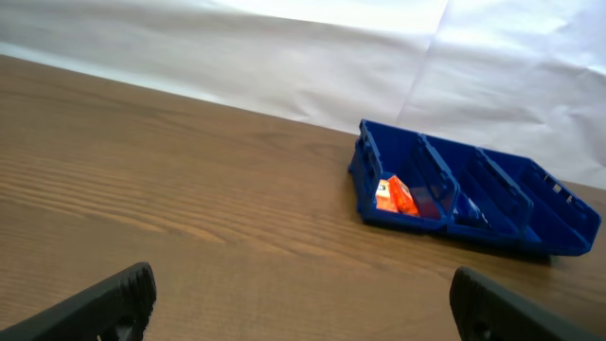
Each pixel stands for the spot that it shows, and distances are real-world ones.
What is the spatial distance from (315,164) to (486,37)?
36.4 centimetres

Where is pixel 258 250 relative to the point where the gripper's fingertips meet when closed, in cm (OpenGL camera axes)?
(-4.0, -4.7, -22.3)

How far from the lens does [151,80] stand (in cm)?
58.9

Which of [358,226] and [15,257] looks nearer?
[15,257]

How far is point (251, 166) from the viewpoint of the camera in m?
0.45

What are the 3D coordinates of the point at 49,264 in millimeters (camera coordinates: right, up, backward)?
(-208, -79, -257)

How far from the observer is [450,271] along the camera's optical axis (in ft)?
1.17

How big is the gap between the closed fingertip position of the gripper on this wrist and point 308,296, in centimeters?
20.7

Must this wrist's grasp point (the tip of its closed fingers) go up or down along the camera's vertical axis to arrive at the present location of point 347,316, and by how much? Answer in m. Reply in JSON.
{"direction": "down", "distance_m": 0.097}

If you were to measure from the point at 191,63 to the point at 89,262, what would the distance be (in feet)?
1.35

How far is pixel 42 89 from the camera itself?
1.637 ft

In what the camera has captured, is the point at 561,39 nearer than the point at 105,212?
No

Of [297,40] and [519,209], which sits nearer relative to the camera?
[519,209]

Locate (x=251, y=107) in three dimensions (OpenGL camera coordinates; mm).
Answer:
(-88, 125, -603)

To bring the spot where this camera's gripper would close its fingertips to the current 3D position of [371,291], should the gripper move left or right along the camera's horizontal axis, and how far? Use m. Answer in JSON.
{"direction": "right", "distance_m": 0.076}

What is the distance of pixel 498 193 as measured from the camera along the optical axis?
420 mm

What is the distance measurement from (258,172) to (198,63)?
0.890 feet

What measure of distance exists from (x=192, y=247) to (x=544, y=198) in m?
0.49

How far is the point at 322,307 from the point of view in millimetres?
281

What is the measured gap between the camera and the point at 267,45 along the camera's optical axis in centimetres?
54.3

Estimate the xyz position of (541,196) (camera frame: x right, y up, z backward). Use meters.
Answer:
(0.368, -0.038, -0.456)

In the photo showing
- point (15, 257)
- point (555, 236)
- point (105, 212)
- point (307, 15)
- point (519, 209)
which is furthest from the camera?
point (307, 15)

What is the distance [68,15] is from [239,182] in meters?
0.45

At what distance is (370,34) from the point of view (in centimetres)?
52.1

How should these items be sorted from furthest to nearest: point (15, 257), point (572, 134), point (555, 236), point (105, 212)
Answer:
point (572, 134), point (555, 236), point (105, 212), point (15, 257)

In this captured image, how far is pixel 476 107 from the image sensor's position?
582mm

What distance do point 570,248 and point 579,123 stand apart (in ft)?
1.14
